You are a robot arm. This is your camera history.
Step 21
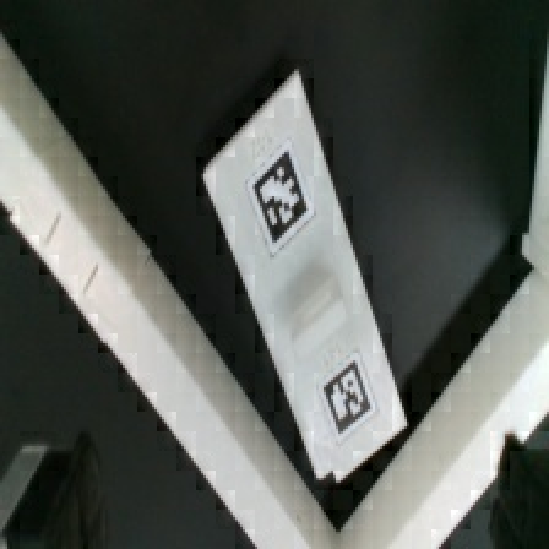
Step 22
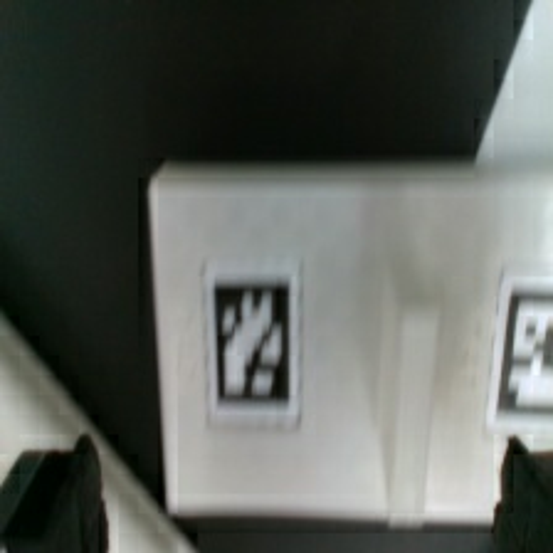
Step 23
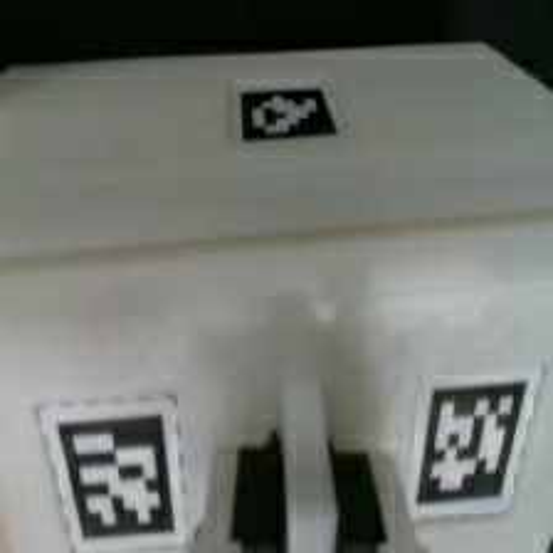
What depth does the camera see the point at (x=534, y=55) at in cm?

13.7

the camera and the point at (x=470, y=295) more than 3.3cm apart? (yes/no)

Yes.

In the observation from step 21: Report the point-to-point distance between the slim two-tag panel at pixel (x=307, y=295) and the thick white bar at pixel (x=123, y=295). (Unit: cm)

8.9

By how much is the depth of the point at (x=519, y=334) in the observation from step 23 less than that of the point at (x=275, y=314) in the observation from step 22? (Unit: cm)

2.0

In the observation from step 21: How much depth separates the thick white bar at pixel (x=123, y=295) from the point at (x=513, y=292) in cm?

3.6

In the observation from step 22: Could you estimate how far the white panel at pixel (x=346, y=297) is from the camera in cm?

10.3

